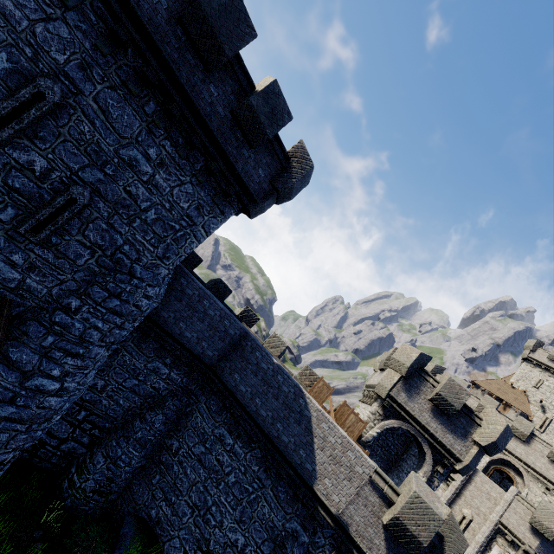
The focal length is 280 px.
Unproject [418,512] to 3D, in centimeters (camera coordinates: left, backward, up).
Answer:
(-547, -1070, -911)

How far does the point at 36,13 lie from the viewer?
648cm

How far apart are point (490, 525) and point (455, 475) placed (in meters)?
3.46

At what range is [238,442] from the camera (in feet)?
43.8

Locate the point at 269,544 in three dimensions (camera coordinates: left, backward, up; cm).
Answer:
(31, -1183, -1144)

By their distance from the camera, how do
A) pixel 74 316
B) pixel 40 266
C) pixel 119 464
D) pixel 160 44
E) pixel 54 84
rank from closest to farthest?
1. pixel 54 84
2. pixel 160 44
3. pixel 40 266
4. pixel 74 316
5. pixel 119 464

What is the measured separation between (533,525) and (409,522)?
19.3 m

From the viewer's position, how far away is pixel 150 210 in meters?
9.35

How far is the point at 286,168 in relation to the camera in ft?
35.8

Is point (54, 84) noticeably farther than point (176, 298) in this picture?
No

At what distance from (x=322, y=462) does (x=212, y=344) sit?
24.0ft

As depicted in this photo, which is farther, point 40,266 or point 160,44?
point 40,266

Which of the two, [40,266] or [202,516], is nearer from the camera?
[40,266]

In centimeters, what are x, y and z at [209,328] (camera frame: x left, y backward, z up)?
(337, -1374, -256)

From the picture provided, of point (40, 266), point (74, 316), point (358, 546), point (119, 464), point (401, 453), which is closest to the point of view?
point (40, 266)

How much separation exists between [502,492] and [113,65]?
119 ft

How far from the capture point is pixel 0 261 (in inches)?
306

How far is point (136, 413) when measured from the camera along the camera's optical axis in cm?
1362

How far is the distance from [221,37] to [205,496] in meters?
17.6

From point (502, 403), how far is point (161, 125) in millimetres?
48907

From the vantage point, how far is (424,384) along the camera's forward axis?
648 inches

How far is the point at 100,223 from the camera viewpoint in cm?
873

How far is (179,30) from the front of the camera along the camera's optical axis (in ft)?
25.0
